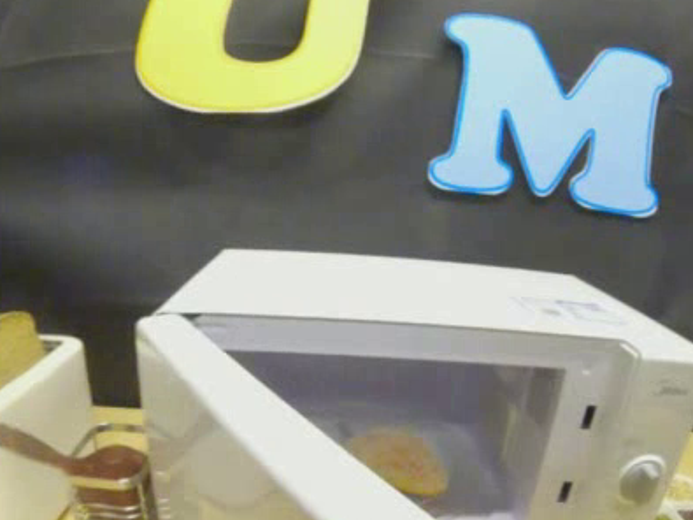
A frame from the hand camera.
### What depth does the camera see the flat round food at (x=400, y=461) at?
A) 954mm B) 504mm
B

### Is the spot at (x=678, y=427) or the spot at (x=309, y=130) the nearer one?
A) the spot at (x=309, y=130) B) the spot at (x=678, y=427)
B

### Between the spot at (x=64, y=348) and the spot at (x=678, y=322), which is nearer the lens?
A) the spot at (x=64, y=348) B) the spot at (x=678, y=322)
A

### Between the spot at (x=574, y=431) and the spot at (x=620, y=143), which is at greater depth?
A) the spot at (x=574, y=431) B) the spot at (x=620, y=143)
B

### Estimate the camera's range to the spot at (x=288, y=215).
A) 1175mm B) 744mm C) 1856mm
B

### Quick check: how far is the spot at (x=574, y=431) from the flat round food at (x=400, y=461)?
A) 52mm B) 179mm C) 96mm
B

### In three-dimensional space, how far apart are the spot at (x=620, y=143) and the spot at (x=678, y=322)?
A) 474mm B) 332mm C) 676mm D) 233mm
B

